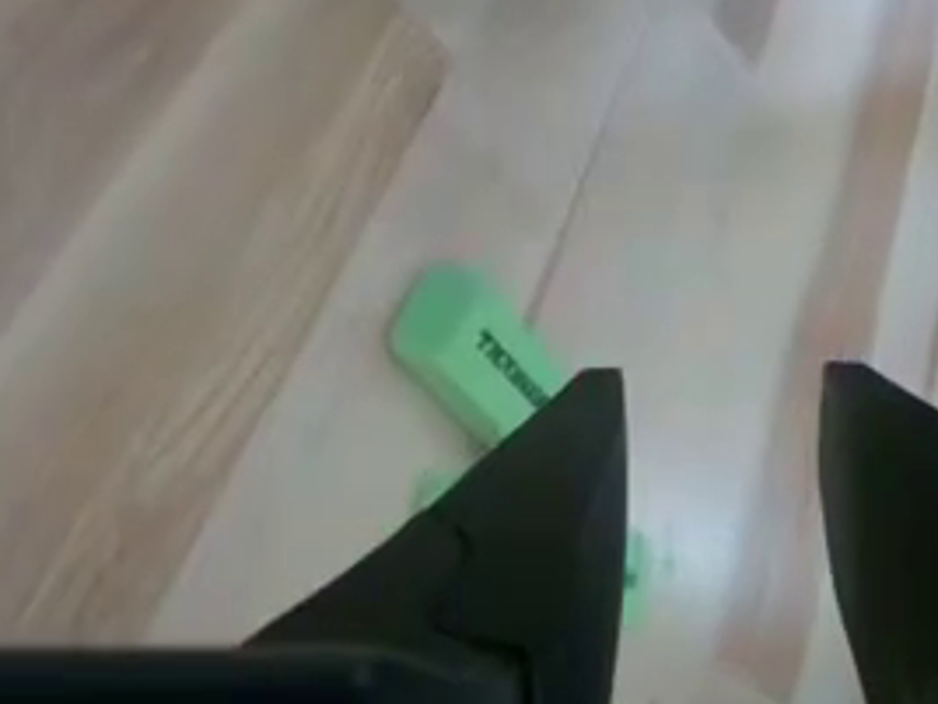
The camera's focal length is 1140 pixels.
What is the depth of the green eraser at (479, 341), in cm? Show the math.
Physical size ~ 2.5 cm
Opposite edges: (431, 391), (512, 309)
Size in the image = sqrt((512 - 431)**2 + (391 - 309)**2) = 115 px
Distance from the camera = focal length * physical size / size in the image = 1140 * 2.5 / 115 = 24.8 cm
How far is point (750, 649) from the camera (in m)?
0.293
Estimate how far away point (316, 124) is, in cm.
21.6
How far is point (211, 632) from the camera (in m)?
0.184
